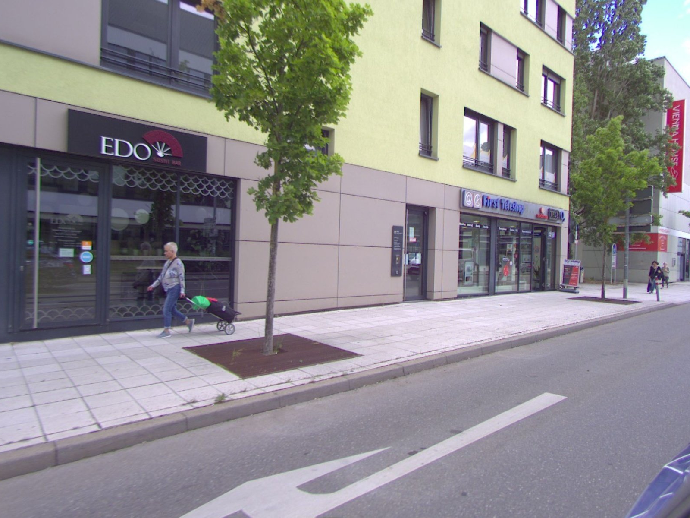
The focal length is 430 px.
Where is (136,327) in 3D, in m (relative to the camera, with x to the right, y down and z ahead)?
(-3.79, 1.20, 7.68)

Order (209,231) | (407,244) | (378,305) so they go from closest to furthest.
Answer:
(209,231)
(378,305)
(407,244)

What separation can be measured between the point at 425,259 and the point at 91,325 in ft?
30.1

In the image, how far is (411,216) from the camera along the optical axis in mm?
14722

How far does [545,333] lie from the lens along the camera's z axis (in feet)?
28.8

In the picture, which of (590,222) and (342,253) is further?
(590,222)

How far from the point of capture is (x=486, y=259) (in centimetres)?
1586

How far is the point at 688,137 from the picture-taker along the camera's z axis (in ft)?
110

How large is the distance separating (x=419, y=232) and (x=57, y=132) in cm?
1058

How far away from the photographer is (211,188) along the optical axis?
850 cm

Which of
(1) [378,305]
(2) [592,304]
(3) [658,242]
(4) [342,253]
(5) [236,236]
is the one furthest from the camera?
(3) [658,242]

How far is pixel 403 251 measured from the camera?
1202cm

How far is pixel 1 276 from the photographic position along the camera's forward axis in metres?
6.39

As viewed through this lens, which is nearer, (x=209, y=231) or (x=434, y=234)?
(x=209, y=231)

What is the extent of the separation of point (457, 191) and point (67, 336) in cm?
1110

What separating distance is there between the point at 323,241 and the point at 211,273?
2.69 meters

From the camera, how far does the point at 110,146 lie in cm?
701

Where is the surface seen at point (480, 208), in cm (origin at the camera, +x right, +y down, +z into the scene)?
(456, -165, 1455)

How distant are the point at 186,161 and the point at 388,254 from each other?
232 inches

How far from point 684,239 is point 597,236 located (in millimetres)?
11114

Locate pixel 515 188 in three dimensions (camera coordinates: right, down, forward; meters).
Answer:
(6.37, -2.54, 16.14)

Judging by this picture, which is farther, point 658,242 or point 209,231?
point 658,242

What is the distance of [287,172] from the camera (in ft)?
20.6
